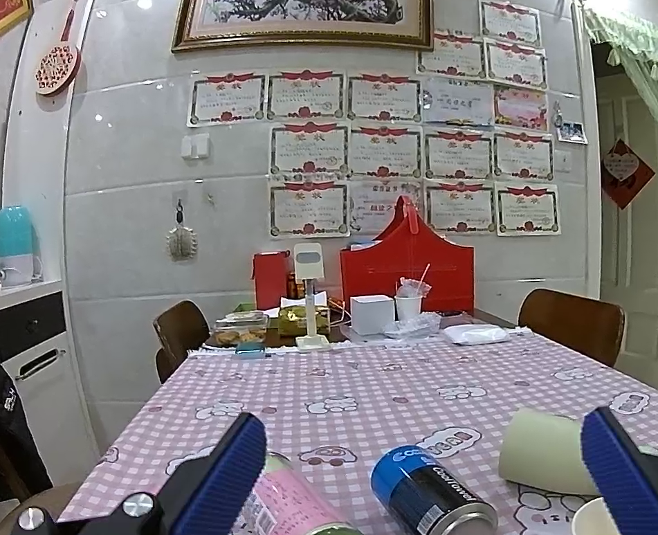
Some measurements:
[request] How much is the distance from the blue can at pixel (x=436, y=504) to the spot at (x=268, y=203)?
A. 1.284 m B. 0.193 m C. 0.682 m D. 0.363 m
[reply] A
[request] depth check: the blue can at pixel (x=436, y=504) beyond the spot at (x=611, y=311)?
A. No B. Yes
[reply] A
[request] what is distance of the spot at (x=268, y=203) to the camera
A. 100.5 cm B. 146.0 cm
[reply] B
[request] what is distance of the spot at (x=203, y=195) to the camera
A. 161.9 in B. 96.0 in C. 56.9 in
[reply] C
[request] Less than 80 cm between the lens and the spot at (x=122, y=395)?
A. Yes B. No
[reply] B
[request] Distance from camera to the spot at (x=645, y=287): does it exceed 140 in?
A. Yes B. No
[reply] B
